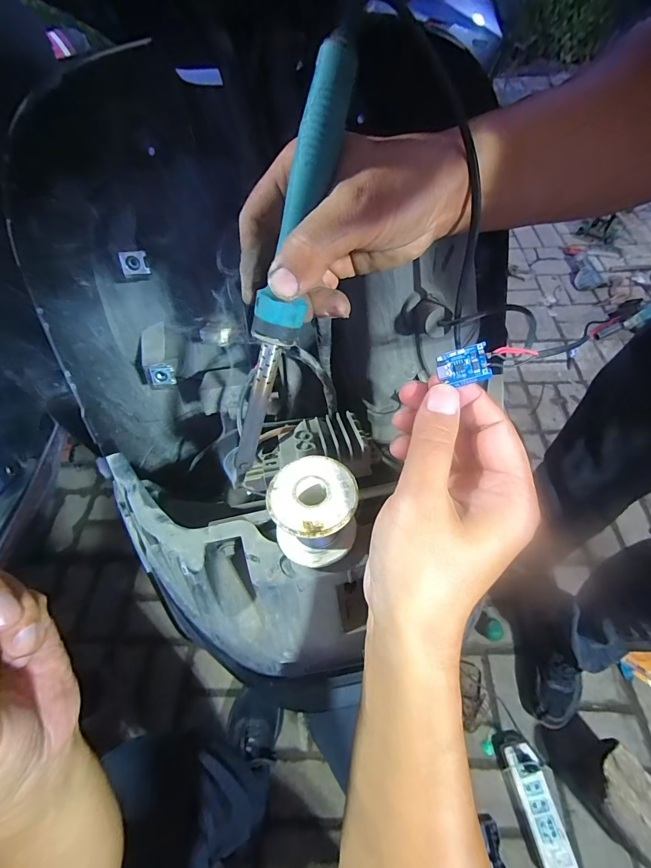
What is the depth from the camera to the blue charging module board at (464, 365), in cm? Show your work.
Opposite edges: (436, 374), (488, 360)
True size across the view ≈ 2.9 cm
Size in pixels = √((488 - 436)² + (374 - 360)²) = 54 px
Focal length ≈ 370 px
Distance = focal length · true size / size in pixels = 370 · 2.9 / 54 = 19.9 cm
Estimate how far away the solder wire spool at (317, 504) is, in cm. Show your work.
Opposite edges: (312, 455), (311, 568)
True size across the view ≈ 7.3 cm
Size in pixels = √((312 - 311)² + (568 - 455)²) = 113 px
Distance = focal length · true size / size in pixels = 370 · 7.3 / 113 = 23.9 cm
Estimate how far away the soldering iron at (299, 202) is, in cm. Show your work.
Opposite edges: (334, 31), (241, 482)
True size across the view ≈ 25.1 cm
Size in pixels = √((334 - 241)² + (482 - 31)²) = 460 px
Distance = focal length · true size / size in pixels = 370 · 25.1 / 460 = 20.2 cm
